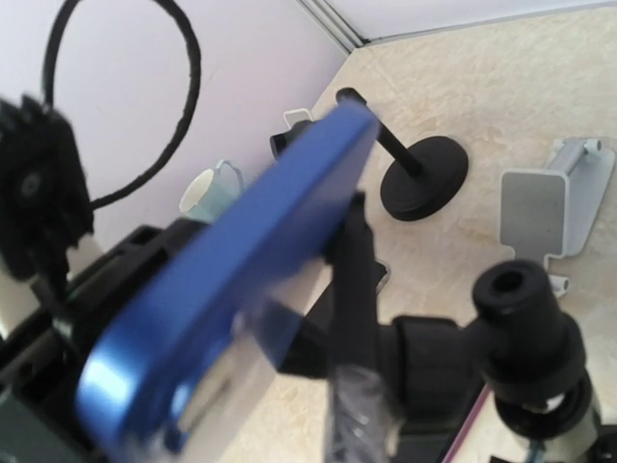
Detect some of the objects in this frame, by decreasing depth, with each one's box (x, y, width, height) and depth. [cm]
- light blue mug: [179, 160, 66, 63]; 72.3 cm
- black round-base stand: [380, 137, 89, 84]; 54.5 cm
- silver phone stand: [499, 138, 116, 158]; 35.6 cm

